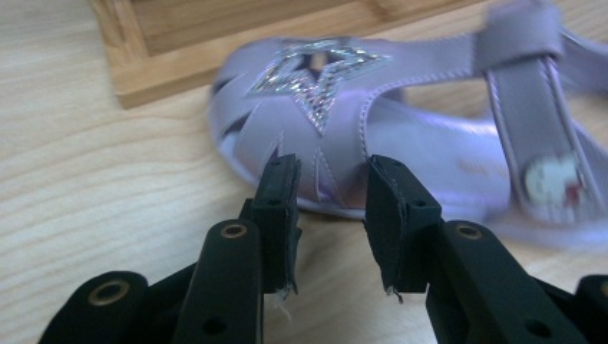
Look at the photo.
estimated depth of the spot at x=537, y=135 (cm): 9.2
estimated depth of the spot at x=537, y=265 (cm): 12.7
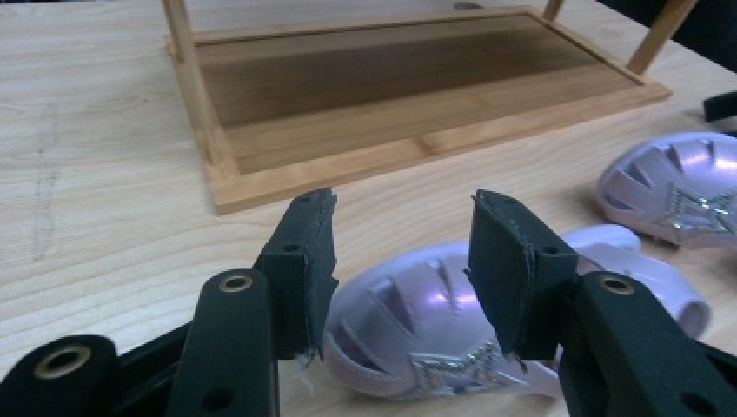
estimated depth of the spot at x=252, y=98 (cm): 31.1
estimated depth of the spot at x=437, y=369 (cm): 14.9
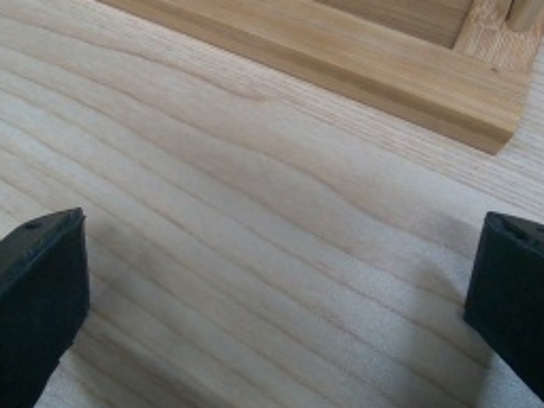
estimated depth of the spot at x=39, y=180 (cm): 11.2
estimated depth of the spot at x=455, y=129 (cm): 12.4
